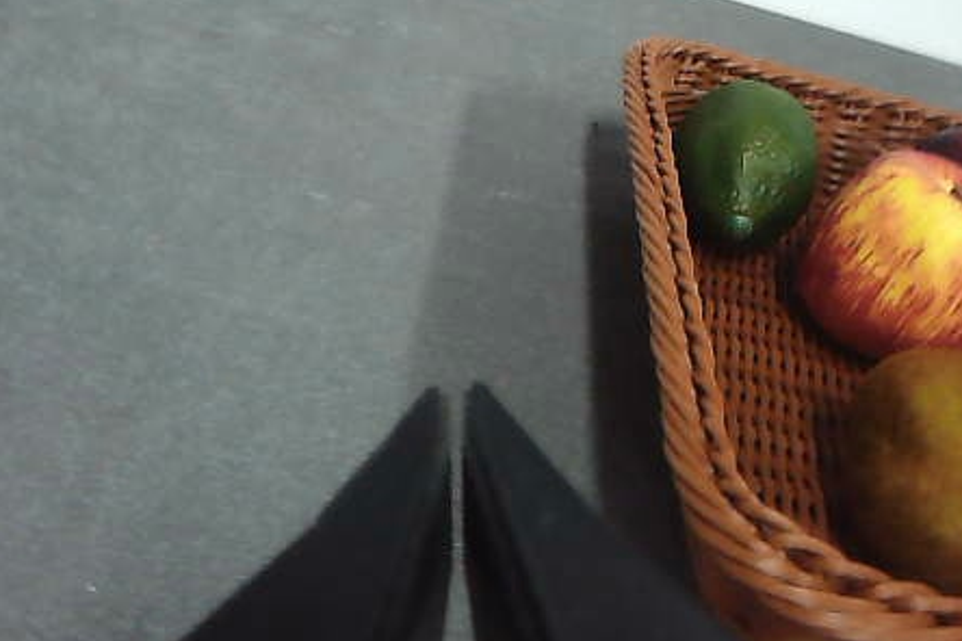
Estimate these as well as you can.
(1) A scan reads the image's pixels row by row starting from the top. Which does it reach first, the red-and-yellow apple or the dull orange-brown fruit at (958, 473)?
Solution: the red-and-yellow apple
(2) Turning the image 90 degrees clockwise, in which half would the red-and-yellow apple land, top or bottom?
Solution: bottom
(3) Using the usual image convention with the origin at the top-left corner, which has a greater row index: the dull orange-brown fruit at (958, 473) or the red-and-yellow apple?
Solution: the dull orange-brown fruit
